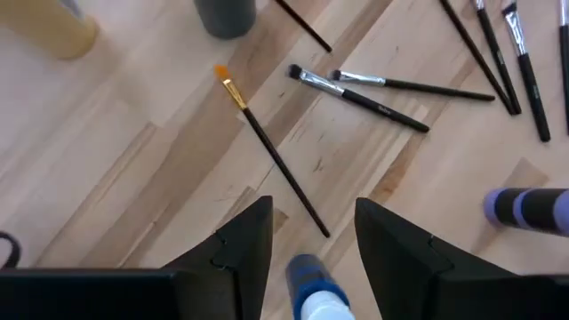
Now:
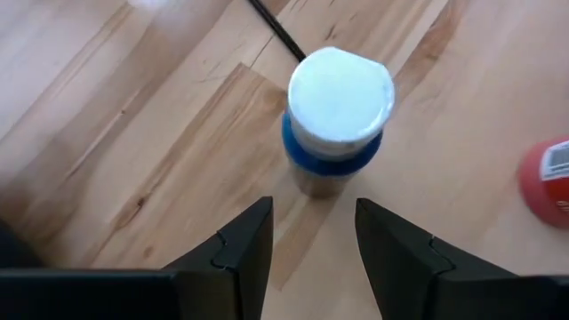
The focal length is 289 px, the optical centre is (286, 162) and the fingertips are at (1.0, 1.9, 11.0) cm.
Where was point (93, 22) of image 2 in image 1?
[119, 143]
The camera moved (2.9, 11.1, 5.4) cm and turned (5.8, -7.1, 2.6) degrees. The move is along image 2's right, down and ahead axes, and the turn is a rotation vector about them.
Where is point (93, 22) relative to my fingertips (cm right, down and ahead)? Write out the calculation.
Match in image 1: (119, 143)
Lens distortion: small
Corrected for the turn = (119, 143) rotated by (-5.8, 7.1, -2.6) degrees = (164, 179)
Shift in y = 179 - 22 = 157 px
Pixels from centre = 179 - 162 = 17 px
Depth = (focal length × move down - pixels from centre × move ahead) / shift = (289 × 11.1 - 17 × 5.4) / 157 = (3207.9 - 91.8) / 157 = 3116.1 / 157 = 19.8 cm
Right of the camera ≈ -13.4 cm
Down from the camera ≈ -9.8 cm
Offset = (right, down, depth) - fingertips = (-13.4, -9.8, 19.8) - (1.0, 1.9, 11.0) = (-14.4, -11.7, 8.8) cm
Would closing now pinch that exact spot? no
